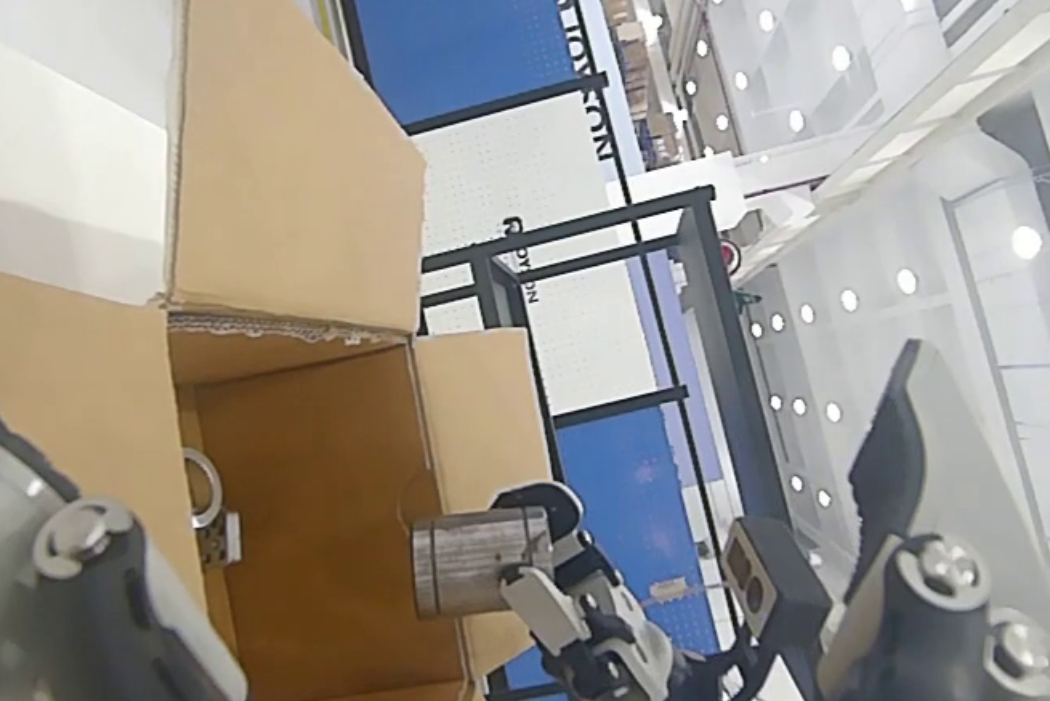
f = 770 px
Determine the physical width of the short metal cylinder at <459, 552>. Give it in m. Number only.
0.065
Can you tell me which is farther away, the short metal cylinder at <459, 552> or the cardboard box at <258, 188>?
short metal cylinder
